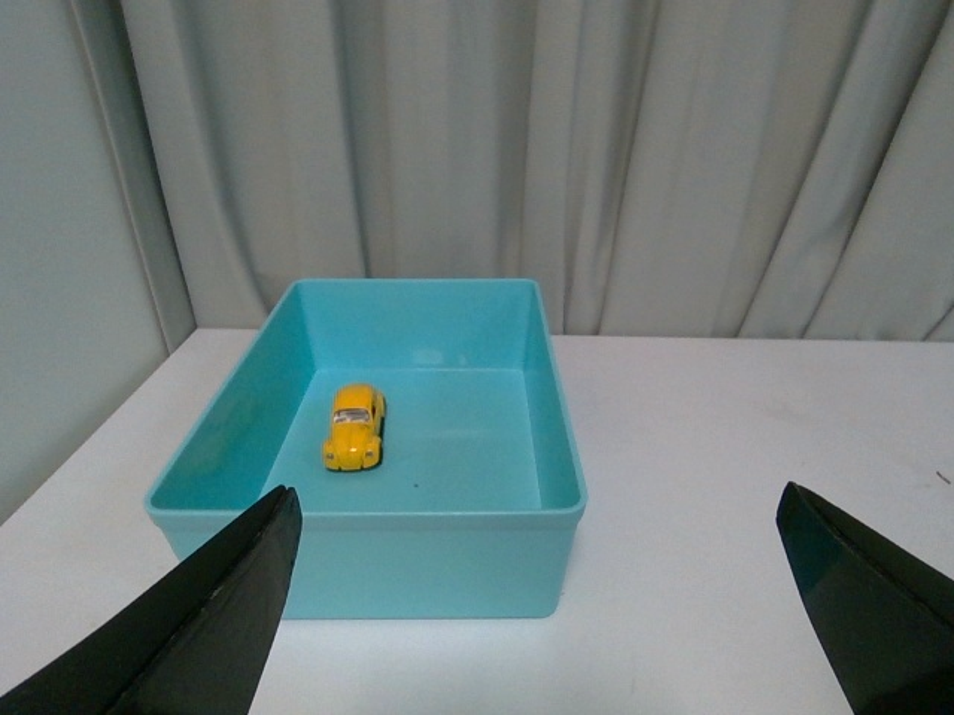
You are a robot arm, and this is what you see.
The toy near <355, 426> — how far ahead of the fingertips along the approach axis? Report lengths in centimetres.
~31.0 centimetres
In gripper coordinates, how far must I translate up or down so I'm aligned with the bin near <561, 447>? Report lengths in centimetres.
15.5 centimetres down
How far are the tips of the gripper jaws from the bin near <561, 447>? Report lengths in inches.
~10.5 inches
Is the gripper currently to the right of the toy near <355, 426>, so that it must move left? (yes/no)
yes
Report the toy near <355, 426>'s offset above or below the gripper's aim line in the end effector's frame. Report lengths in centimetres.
21.0 centimetres down
